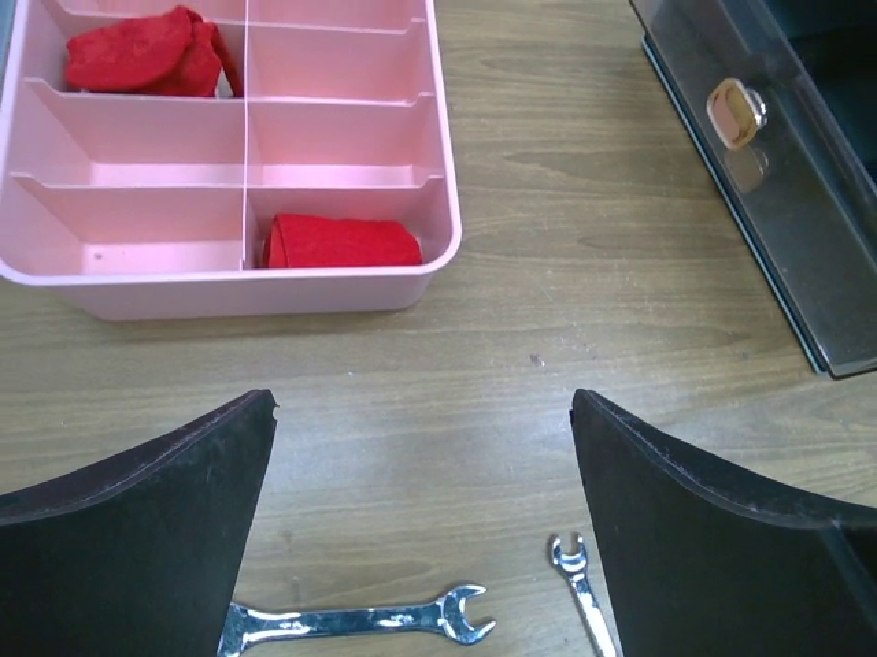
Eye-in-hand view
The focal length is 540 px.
Estimate the distance from the fingertips to the pink tray at (233,294). Reply in plain English. -> 7.3 inches.
